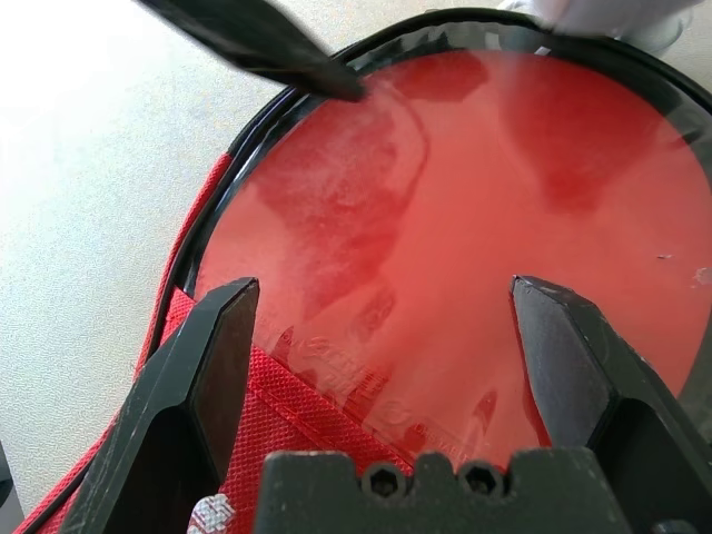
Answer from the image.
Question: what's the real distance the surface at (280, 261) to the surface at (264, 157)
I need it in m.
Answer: approximately 0.044 metres

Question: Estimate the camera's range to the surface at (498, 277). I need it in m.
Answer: approximately 0.134 metres

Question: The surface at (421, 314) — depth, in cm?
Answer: approximately 13.3 centimetres

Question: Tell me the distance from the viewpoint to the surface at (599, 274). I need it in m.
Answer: approximately 0.128 metres

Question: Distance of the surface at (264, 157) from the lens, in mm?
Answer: approximately 166 millimetres

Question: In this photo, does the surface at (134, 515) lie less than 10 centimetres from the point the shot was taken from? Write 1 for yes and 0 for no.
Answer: 1

